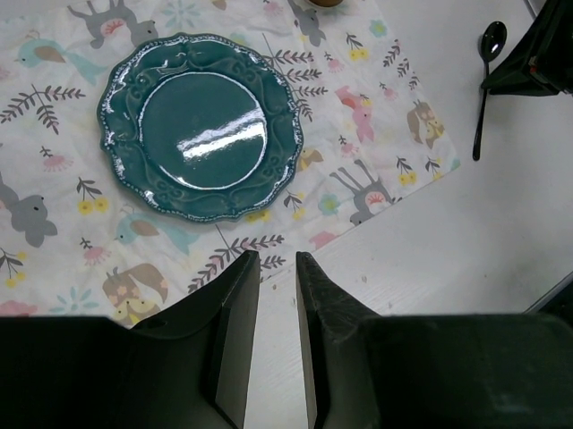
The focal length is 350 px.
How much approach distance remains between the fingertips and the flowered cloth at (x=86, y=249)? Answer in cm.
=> ~10.7 cm
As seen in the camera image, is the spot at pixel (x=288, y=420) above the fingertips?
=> nope
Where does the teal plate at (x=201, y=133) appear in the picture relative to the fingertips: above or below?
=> above
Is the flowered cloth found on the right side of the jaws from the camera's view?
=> nope
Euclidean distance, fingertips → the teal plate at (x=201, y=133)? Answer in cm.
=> ~26.3 cm
